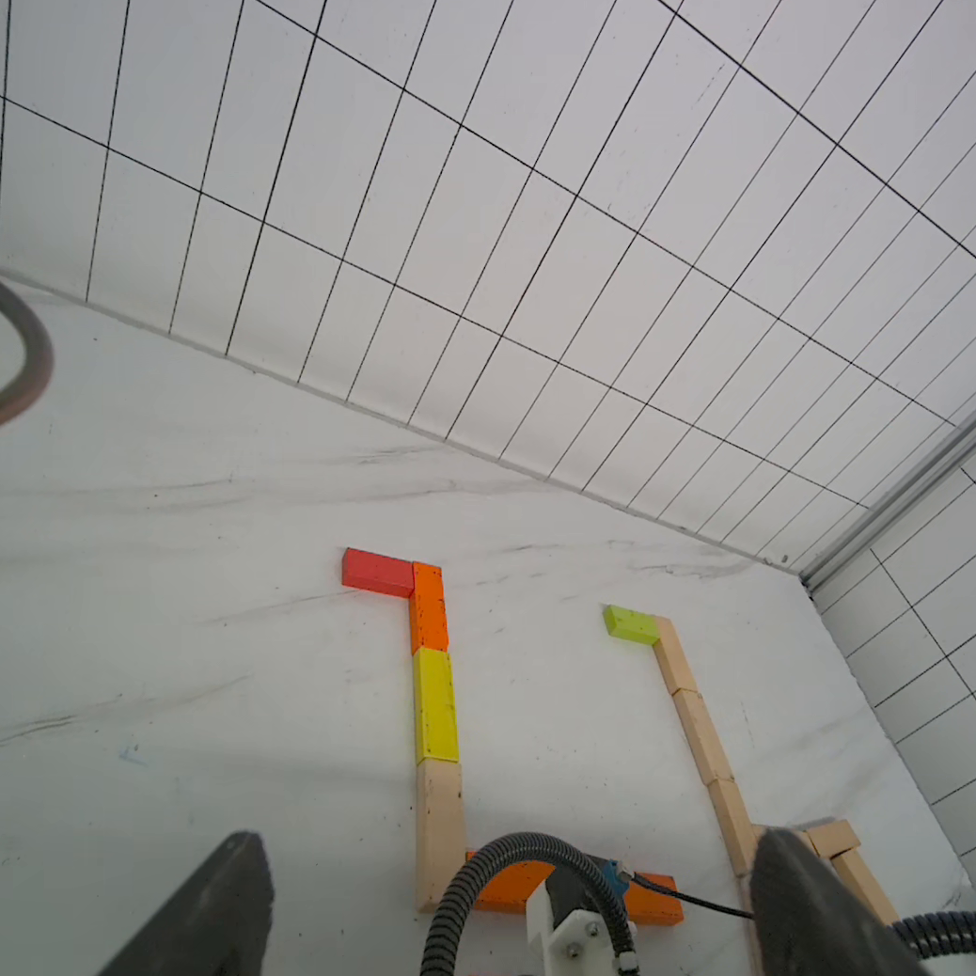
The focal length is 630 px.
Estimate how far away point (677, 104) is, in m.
0.584
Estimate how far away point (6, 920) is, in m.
0.298
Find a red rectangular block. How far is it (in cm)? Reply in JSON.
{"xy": [373, 574], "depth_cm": 53.8}
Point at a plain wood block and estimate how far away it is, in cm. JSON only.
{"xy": [668, 648], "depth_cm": 68.1}
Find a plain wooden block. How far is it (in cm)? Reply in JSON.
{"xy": [693, 715], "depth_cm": 62.8}
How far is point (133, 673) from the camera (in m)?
0.400
